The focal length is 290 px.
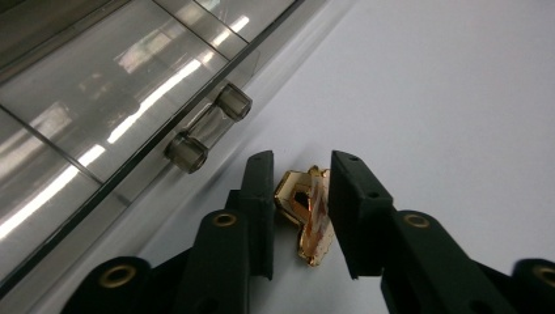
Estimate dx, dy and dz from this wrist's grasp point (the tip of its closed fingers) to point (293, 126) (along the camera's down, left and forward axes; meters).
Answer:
(-0.021, 0.002, 0.015)

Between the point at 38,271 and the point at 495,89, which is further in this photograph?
the point at 495,89

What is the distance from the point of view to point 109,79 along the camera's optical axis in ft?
0.372

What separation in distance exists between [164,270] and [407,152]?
0.393ft

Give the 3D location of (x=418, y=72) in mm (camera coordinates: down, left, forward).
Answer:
(-48, -79, 158)

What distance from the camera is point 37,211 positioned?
93 millimetres

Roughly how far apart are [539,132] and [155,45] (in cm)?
21.5

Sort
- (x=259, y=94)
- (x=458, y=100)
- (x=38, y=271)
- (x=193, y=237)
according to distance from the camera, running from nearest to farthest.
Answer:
1. (x=38, y=271)
2. (x=193, y=237)
3. (x=259, y=94)
4. (x=458, y=100)

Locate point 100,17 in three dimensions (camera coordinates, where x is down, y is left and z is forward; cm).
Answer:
(-5.9, 7.6, 12.0)

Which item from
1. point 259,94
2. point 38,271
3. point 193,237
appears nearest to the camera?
point 38,271

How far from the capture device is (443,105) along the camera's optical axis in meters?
0.155

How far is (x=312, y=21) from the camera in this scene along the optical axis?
0.151 m

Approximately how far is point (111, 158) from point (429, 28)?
0.616 ft

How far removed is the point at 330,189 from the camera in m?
0.093

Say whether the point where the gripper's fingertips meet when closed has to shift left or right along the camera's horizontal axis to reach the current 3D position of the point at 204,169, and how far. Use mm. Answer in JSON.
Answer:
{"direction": "left", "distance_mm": 38}

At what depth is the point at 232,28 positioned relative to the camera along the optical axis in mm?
136

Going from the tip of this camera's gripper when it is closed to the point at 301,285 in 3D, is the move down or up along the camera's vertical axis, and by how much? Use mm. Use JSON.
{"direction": "down", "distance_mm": 41}

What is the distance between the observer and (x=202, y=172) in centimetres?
11.2

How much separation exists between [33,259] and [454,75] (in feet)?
0.663

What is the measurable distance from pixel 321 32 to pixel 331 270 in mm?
118

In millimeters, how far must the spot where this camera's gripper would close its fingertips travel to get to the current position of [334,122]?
36

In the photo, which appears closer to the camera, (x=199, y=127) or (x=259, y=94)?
(x=199, y=127)

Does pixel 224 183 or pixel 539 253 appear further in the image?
pixel 539 253

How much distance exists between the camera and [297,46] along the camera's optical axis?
0.143 m

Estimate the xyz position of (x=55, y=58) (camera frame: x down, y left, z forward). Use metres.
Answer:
(-0.039, 0.087, 0.111)

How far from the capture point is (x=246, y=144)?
120 mm

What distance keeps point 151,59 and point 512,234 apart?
187 mm
